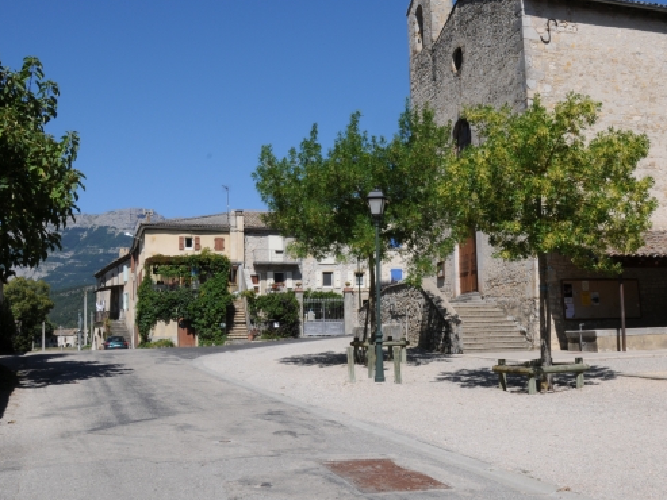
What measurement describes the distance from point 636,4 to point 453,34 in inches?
251

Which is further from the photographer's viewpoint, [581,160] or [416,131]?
[416,131]

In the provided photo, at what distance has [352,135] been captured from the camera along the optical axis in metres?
17.7

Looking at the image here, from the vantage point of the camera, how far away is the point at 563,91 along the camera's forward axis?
22.3 meters

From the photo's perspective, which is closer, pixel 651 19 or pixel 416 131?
pixel 416 131

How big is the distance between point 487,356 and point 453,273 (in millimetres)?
7832

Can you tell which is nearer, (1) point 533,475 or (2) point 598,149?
(1) point 533,475

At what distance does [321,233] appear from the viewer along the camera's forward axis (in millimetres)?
17164

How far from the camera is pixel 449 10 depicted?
29.0m

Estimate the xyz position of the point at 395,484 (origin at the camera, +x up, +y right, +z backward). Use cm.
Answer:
(-200, 53, -644)

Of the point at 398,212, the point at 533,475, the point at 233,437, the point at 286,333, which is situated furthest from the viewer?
the point at 286,333

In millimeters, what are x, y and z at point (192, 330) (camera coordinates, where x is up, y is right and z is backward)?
(-4757, -8268, -45398)

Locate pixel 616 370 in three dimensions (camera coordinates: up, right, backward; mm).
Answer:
(-2402, 5607, -14719)

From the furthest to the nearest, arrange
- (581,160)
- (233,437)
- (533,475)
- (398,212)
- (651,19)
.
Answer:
1. (651,19)
2. (398,212)
3. (581,160)
4. (233,437)
5. (533,475)

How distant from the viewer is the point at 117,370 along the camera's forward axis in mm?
18789

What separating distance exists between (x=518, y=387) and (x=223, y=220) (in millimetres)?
43973

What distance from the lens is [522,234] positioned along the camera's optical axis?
12.6 meters

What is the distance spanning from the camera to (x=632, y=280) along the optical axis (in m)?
22.4

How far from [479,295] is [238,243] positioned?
1125 inches

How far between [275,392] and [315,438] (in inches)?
214

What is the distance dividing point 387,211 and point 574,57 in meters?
9.28

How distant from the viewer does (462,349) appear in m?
21.0

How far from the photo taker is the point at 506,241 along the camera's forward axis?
1319cm
